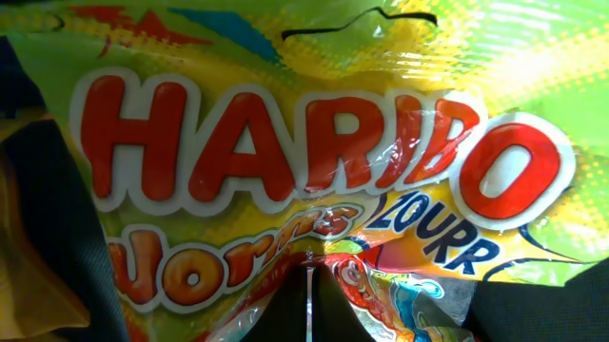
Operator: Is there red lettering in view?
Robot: Yes, there is large red lettering on the packet.
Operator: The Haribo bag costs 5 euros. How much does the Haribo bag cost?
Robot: 5 euros
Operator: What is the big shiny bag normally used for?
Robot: Holding sweets
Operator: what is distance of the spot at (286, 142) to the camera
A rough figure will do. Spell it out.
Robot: Two inches.
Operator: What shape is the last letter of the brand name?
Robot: A rounded oval ring
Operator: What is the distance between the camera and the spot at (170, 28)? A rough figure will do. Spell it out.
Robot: Two inches.
